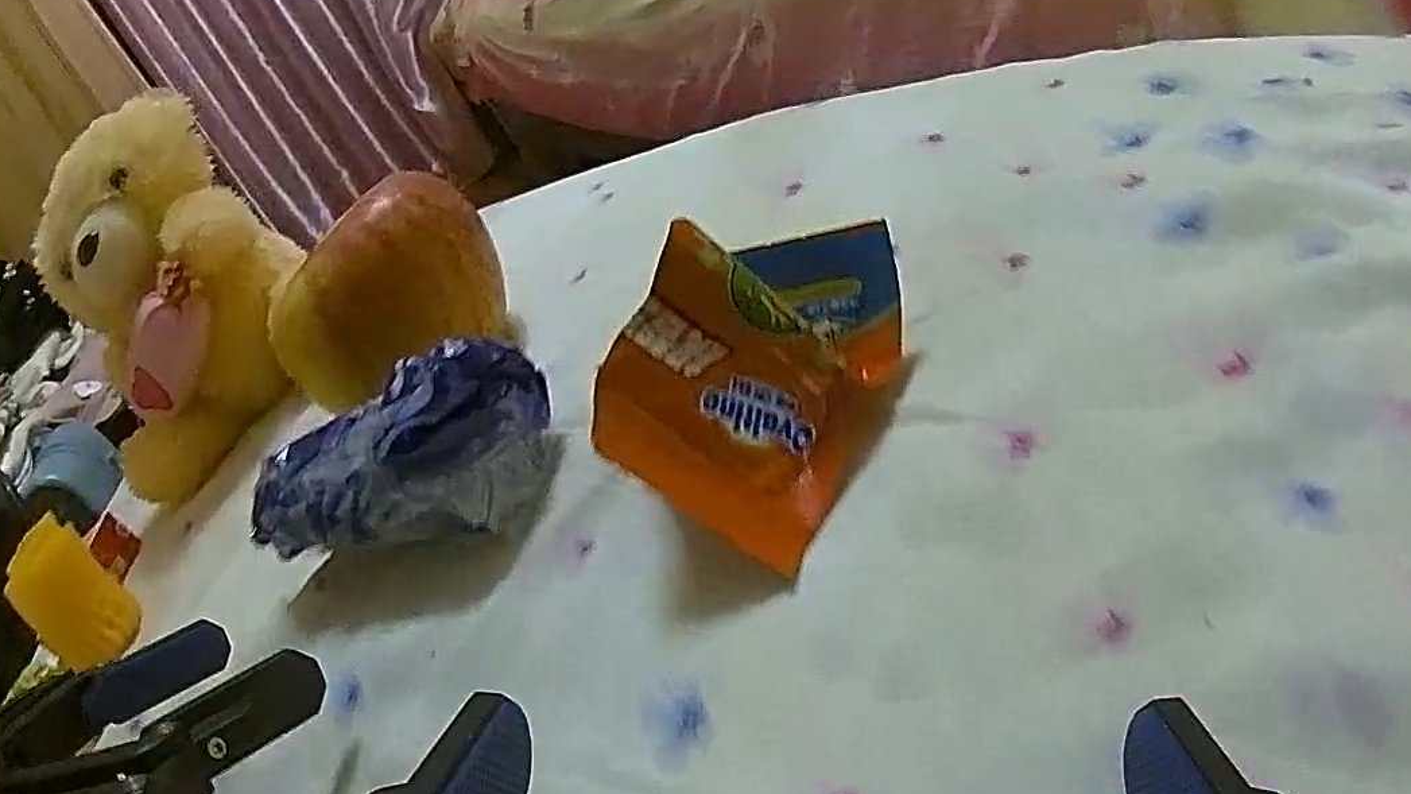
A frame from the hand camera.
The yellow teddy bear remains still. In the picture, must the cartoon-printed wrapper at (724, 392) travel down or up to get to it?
up
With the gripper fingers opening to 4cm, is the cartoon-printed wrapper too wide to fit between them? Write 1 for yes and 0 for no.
1
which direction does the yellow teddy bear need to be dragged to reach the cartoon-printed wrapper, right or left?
right
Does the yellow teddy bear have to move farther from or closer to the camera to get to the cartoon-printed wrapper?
closer
